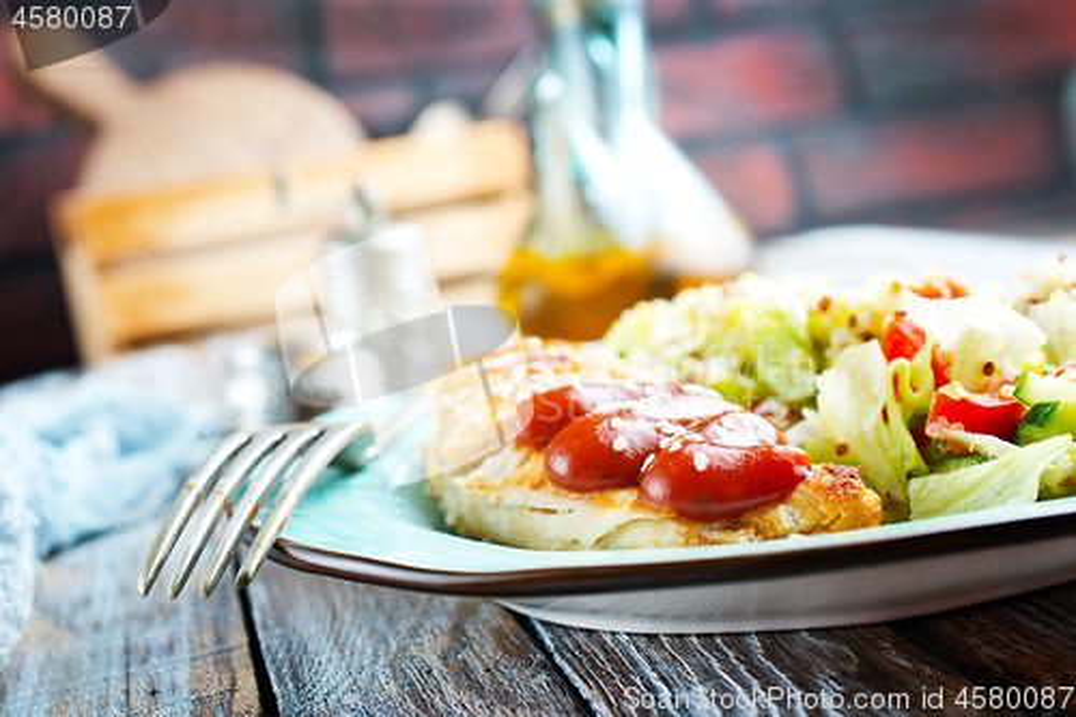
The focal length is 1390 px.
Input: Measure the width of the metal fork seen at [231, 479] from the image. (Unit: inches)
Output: about 0.9 inches
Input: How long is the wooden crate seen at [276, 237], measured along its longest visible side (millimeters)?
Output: about 294 millimeters
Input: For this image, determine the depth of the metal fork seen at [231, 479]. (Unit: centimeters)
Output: about 30.4 centimeters
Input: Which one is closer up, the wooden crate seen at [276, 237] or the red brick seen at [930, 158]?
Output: the wooden crate
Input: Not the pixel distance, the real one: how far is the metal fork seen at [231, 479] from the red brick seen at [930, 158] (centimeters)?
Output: about 90.8 centimeters
